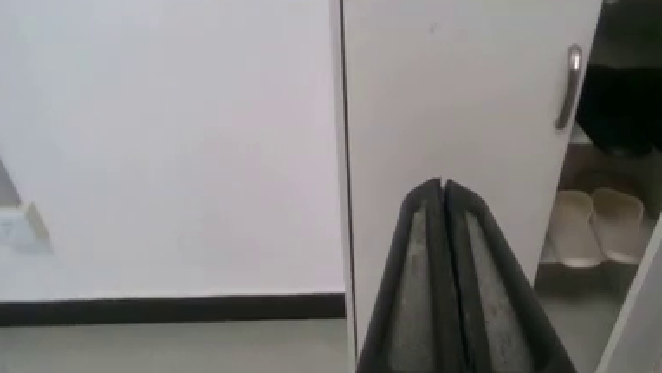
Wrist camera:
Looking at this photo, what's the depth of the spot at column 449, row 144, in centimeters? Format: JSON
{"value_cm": 55.1}
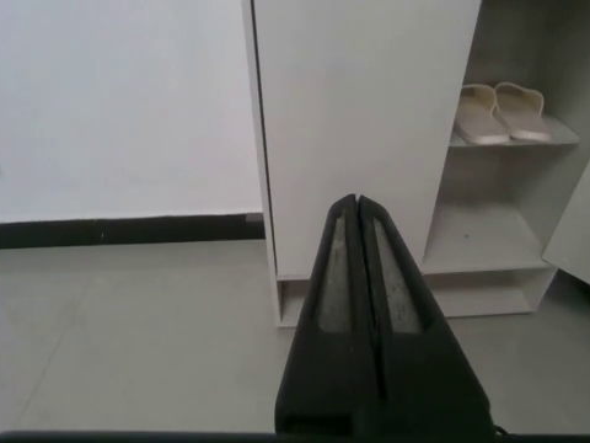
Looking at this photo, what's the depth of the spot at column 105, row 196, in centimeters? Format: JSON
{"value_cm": 82.4}
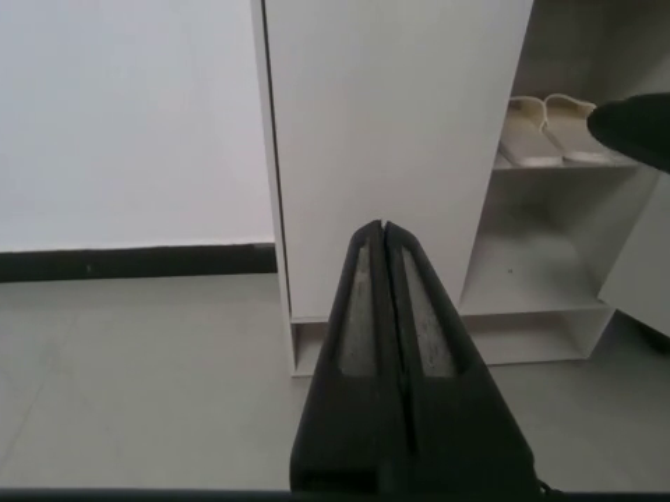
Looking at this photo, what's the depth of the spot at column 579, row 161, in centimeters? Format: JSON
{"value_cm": 53.5}
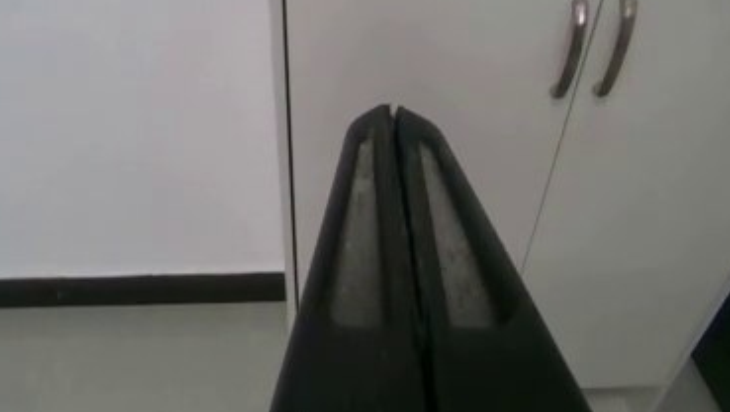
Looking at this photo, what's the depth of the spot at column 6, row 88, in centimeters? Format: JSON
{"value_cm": 74.3}
